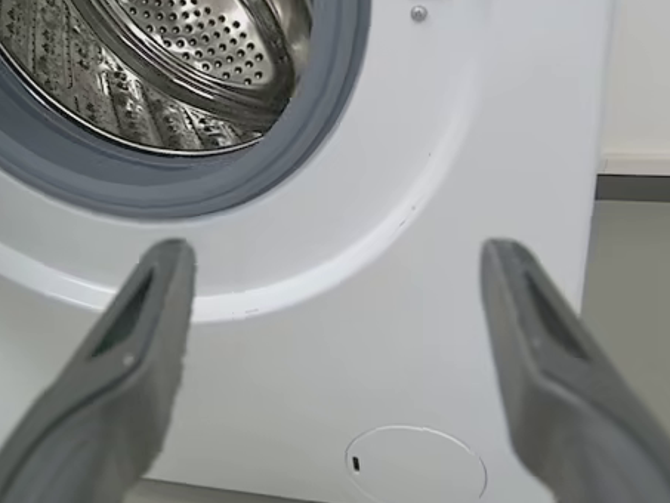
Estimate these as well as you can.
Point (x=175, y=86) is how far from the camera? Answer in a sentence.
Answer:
The depth of point (x=175, y=86) is 86.8 centimetres.
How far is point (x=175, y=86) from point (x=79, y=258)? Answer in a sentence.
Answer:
In the real scene, point (x=175, y=86) and point (x=79, y=258) are separated by 36.0 centimetres, point to point.
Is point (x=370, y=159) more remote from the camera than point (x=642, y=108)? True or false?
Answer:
False
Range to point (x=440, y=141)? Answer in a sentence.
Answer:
The range from the camera to point (x=440, y=141) is 44.5 centimetres.
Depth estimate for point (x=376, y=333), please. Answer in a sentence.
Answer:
Relative to the camera, point (x=376, y=333) sits at a depth of 52.8 centimetres.
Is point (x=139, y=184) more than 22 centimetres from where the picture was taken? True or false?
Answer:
True
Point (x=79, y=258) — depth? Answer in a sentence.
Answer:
The range from the camera to point (x=79, y=258) is 57.1 centimetres.
